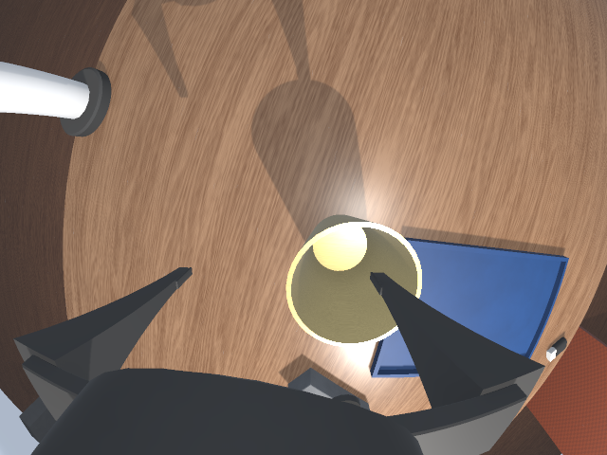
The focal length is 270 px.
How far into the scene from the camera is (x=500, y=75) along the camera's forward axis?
0.700 feet

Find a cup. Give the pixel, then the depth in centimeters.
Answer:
(344, 283), 23.7 centimeters

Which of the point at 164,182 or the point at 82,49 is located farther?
the point at 82,49

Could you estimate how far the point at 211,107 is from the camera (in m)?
0.237

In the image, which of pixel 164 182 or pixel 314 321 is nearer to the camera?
pixel 314 321

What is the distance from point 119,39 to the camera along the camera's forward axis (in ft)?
0.716

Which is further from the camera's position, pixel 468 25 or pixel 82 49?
pixel 82 49

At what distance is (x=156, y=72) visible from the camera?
0.752 feet

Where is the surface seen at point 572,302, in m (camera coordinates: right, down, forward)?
(0.451, 0.126, 0.267)

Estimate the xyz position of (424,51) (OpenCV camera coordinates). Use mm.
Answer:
(127, -185, 216)

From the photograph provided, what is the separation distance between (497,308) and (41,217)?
182.9 cm

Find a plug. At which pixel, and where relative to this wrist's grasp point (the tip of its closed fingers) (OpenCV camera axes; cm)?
(556, 349), offset (44.4, 18.3, 13.2)

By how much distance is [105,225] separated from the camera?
0.267m

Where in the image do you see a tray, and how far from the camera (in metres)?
(480, 297), 0.264 metres

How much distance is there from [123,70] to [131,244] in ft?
0.699

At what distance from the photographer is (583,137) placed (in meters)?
0.216

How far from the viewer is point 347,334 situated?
0.563 feet

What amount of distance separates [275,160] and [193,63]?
0.143m

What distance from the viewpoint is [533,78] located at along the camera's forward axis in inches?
8.20

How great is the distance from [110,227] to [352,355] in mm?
334
